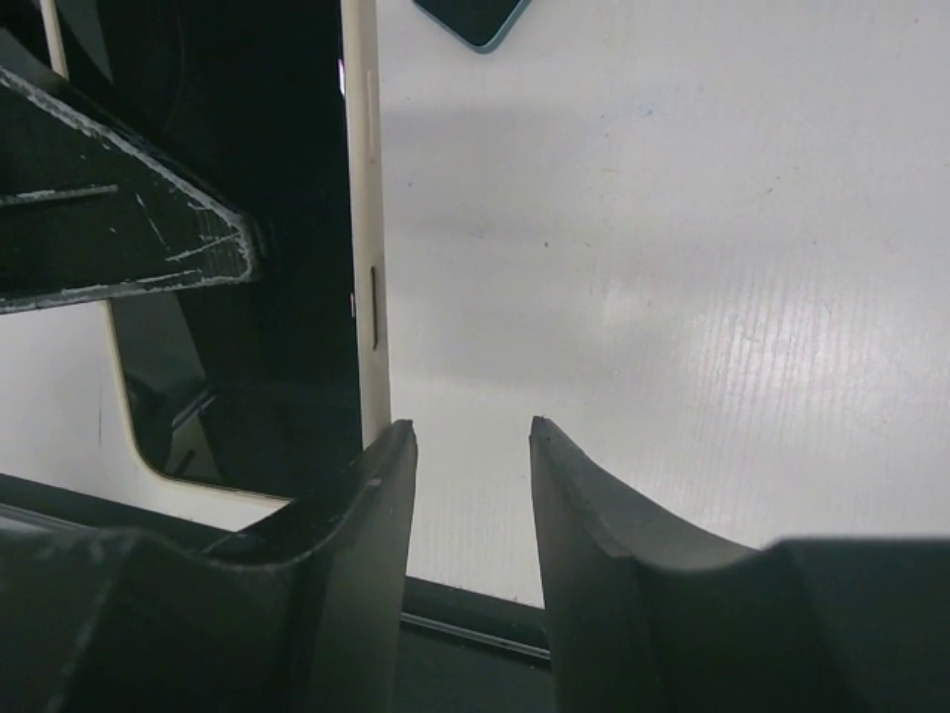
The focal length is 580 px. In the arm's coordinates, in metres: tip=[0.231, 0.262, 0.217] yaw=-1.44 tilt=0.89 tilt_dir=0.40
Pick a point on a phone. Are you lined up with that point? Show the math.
Phone: pixel (480, 23)
Going straight down, the gripper lands at: (583, 382)
Offset right in the image ≈ -0.058 m
Offset up in the image ≈ 0.211 m
Image right, in the arm's axes = (cos(yaw), sin(yaw)) = (cos(-1.44), sin(-1.44)) = (0.130, -0.991)
Image up, in the arm's axes = (-sin(yaw), cos(yaw)) = (0.991, 0.130)
Move = offset right · image right + offset up · image up = -0.058 · (0.130, -0.991) + 0.211 · (0.991, 0.130) = (0.202, 0.085) m
New position = tip + move = (0.231, 0.262) + (0.202, 0.085) = (0.433, 0.347) m
Length of the move = √(0.202² + 0.085²) = 0.219 m
Lined up (within 0.02 m)? 0.219 ≥ 0.02, so no
